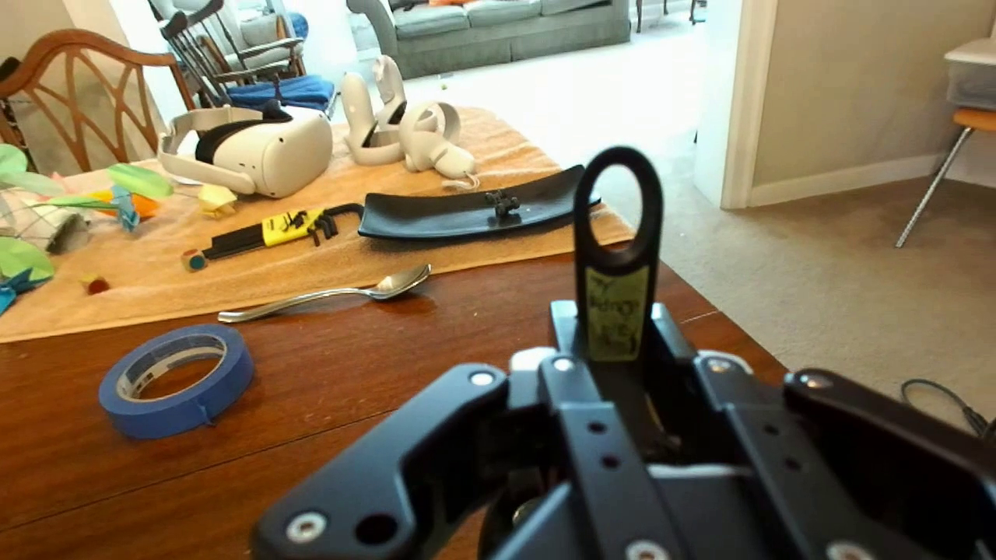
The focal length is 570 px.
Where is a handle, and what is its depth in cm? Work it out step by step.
Position in the image: (229, 316)
Edges: (218, 319), (359, 289)
Apparent size = sqrt((359 - 218)^2 + (319 - 289)^2) = 144 px
Physical size: about 13.3 cm
Distance from the camera = focal length * physical size / apparent size = 570 * 13.3 / 144 = 52.6 cm
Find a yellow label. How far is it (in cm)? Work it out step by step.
Position in the image: (617, 292)
Edges: (587, 313), (643, 313)
Apparent size = 643 - 587 = 56 px
Physical size: about 1.5 cm
Distance from the camera = focal length * physical size / apparent size = 570 * 1.5 / 56 = 15.3 cm
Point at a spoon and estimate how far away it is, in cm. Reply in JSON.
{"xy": [402, 281], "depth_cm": 54.0}
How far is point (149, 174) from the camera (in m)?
0.701
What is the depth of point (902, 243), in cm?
183.4
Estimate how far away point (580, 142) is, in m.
2.955
